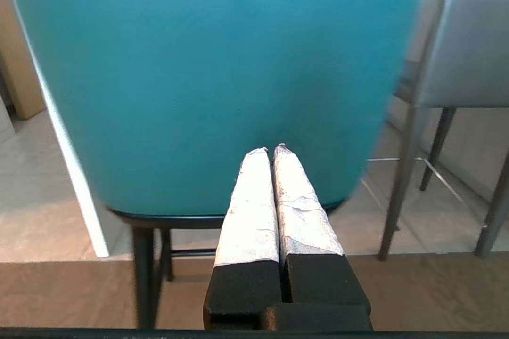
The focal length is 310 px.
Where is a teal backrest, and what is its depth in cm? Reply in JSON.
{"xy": [192, 81], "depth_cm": 26.6}
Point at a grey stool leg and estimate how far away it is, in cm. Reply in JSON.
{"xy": [418, 114], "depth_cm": 82.3}
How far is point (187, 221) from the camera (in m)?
0.388
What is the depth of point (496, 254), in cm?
108.0
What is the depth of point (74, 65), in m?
0.258
